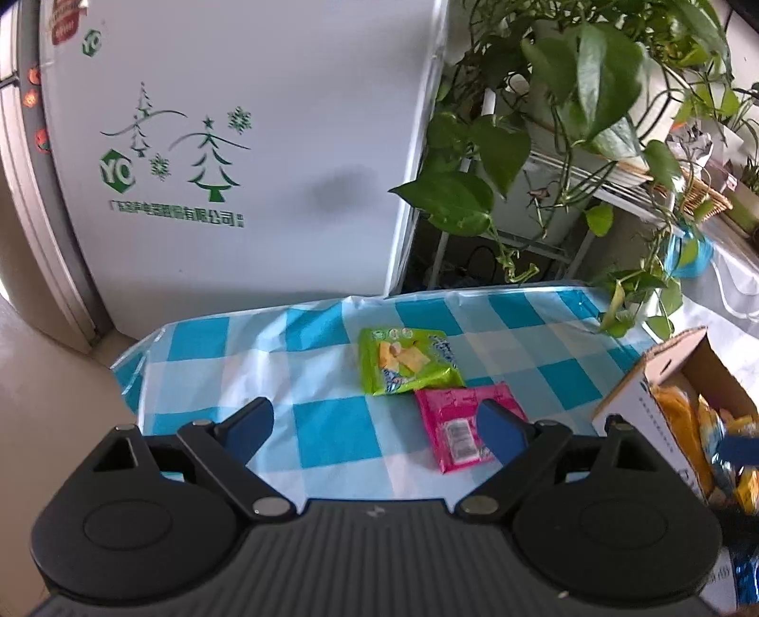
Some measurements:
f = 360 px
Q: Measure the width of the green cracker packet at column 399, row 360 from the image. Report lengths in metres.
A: 0.077 m.
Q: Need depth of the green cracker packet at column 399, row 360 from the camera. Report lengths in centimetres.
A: 28.4 cm.
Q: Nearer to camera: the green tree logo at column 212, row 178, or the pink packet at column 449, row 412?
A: The pink packet.
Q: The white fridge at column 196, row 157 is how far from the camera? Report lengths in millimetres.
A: 286 mm.
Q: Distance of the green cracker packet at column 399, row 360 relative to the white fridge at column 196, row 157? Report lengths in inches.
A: 10.7 in.
